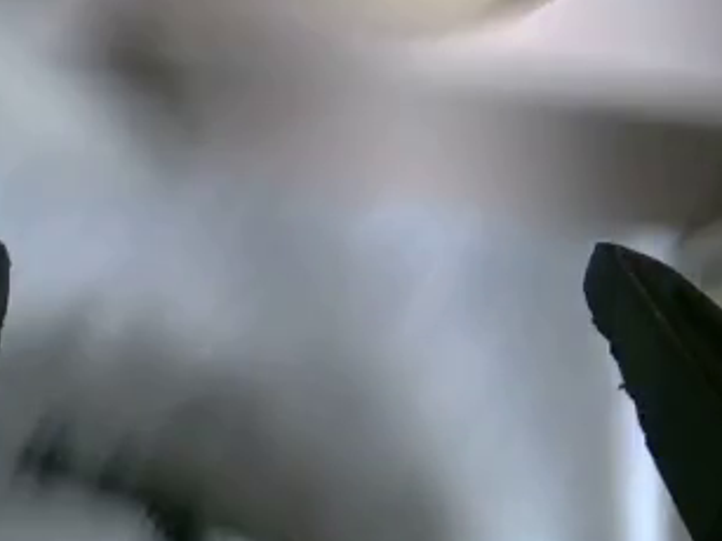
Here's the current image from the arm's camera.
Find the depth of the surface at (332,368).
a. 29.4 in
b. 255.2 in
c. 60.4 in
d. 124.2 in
a.
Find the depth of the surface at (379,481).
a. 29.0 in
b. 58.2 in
a.
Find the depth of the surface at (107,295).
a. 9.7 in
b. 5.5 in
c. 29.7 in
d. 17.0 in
c.
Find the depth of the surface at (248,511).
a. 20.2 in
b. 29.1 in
b.
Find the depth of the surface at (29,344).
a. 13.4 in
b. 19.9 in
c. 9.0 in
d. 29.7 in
d.
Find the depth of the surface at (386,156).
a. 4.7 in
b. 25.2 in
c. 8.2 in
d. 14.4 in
b.
